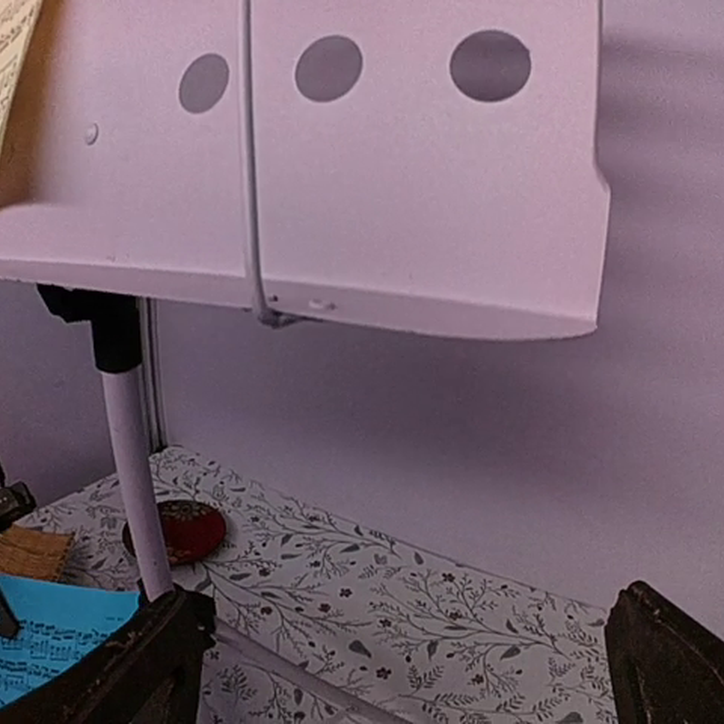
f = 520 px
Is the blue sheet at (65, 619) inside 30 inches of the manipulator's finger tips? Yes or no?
yes
